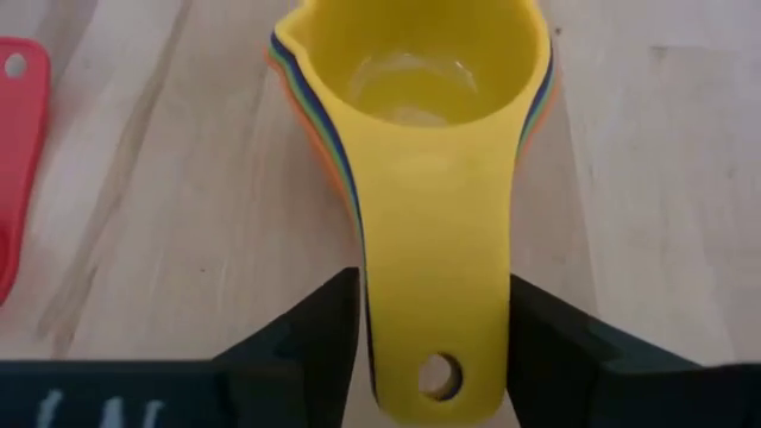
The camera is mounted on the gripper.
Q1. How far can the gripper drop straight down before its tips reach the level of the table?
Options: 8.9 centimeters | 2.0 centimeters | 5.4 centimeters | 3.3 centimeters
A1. 3.3 centimeters

